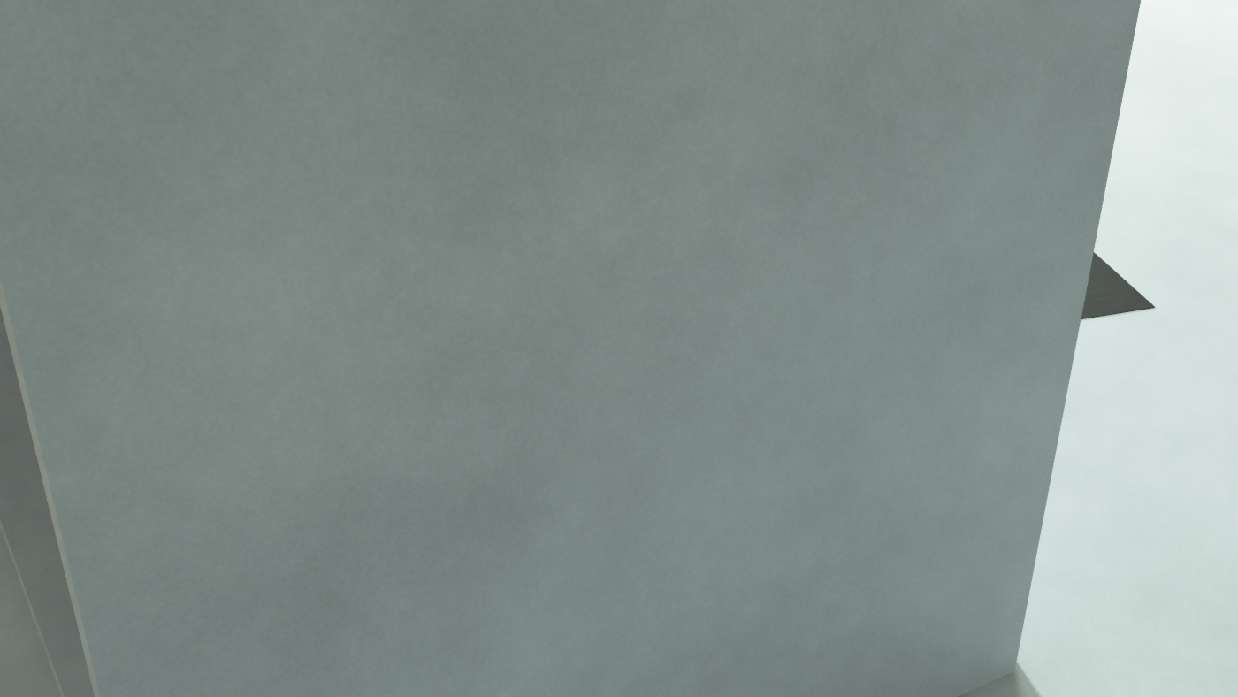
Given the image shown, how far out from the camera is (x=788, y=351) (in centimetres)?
28.9

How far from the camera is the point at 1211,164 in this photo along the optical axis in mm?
619

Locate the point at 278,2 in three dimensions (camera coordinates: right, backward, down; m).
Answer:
(-0.045, -0.208, -0.046)

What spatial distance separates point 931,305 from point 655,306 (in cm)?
6.4

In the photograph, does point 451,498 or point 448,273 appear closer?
point 448,273

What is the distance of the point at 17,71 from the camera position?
0.643 ft

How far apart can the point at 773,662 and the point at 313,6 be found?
0.590 feet

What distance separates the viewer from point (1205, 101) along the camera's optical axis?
67.1 centimetres

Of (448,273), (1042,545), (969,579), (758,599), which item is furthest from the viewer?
(1042,545)

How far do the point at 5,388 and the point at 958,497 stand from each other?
0.285 m

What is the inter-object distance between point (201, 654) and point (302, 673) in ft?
0.065

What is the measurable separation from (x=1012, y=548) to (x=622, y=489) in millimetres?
115

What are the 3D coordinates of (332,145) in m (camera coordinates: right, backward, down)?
(-0.041, -0.222, -0.029)

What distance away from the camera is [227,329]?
0.228m

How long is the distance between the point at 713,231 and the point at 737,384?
0.034 m

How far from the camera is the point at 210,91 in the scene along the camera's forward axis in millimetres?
210

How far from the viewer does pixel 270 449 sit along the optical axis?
0.242 metres

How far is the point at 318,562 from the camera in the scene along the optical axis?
0.257m

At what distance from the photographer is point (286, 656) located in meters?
0.264

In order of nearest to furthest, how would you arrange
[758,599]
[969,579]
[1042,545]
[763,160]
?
[763,160] < [758,599] < [969,579] < [1042,545]

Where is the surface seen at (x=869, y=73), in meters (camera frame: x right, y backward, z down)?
(0.042, -0.266, -0.046)

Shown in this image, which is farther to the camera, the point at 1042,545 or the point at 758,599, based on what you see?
the point at 1042,545

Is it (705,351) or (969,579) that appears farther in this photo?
(969,579)
